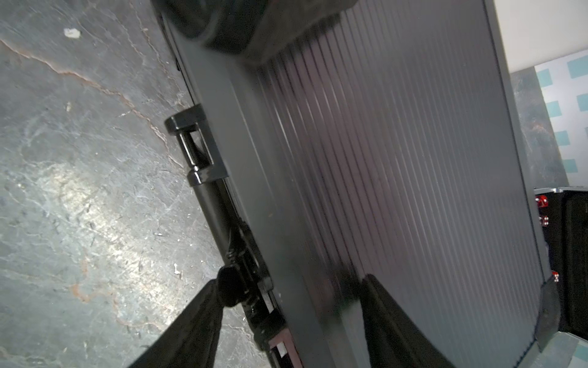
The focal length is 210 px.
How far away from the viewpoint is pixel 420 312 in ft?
0.374

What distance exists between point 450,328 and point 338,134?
0.429 ft

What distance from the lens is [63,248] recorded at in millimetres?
132

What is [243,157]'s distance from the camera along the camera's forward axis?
8.1 cm

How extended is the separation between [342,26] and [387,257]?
0.355 feet

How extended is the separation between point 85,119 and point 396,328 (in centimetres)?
20.1

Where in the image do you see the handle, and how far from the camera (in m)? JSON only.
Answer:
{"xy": [203, 178], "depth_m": 0.104}

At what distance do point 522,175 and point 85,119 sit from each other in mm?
321

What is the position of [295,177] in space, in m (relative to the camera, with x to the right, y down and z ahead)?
(0.002, 0.000, 0.085)

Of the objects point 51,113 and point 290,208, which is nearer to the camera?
point 290,208

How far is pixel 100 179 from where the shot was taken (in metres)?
0.140

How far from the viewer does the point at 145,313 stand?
149 mm

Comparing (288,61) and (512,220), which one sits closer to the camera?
(288,61)

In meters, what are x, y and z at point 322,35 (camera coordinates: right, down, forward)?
(0.015, -0.060, 0.093)

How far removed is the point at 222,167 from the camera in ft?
0.327

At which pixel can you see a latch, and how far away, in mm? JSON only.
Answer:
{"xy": [248, 276], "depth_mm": 96}

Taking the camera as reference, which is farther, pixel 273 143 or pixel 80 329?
pixel 80 329

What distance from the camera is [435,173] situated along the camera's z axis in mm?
124

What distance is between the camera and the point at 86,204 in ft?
0.449
